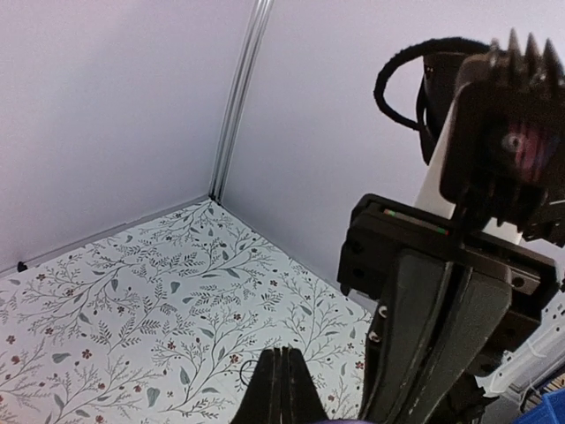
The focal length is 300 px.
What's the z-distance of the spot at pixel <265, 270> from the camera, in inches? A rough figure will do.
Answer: About 26 in
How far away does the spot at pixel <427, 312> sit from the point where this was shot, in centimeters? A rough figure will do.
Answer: About 9 cm
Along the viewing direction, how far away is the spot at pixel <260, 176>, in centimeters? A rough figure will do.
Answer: About 78 cm
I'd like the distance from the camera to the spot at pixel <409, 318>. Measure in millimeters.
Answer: About 88 mm
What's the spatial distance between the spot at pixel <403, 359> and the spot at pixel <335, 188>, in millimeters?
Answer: About 601 mm
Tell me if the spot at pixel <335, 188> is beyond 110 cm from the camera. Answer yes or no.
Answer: No
